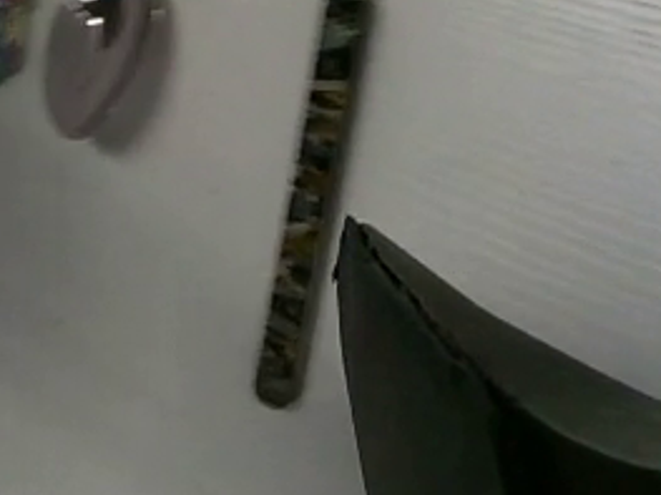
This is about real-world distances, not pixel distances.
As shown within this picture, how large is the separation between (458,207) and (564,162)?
0.093 feet

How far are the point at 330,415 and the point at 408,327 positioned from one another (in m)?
0.175

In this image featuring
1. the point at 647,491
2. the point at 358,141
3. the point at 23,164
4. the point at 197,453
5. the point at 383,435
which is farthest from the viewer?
the point at 23,164

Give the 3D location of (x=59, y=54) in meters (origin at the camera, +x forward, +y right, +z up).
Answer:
(0.290, -0.083, 0.059)

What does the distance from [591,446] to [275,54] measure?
0.723 ft

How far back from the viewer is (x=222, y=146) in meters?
0.288

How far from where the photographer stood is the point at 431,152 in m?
0.264

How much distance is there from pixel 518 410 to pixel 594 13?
0.183m

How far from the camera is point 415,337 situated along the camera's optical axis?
10.6 centimetres

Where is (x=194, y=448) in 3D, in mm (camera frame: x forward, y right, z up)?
(297, -41, -59)

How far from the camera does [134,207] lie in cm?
30.1

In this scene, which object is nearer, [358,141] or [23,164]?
[358,141]

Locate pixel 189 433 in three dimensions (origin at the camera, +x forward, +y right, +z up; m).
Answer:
(0.298, -0.042, -0.055)

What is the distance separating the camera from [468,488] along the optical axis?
0.296 feet

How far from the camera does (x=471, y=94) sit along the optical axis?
259mm

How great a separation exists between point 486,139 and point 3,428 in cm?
18.6

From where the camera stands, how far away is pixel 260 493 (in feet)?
0.950

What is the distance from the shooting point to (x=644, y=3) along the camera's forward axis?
242 millimetres

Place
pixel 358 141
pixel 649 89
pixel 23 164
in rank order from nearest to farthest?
pixel 649 89
pixel 358 141
pixel 23 164

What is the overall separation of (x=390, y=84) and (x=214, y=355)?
0.094m

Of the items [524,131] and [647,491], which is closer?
[647,491]

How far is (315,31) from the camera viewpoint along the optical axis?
0.900 feet

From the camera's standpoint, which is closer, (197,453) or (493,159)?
(493,159)
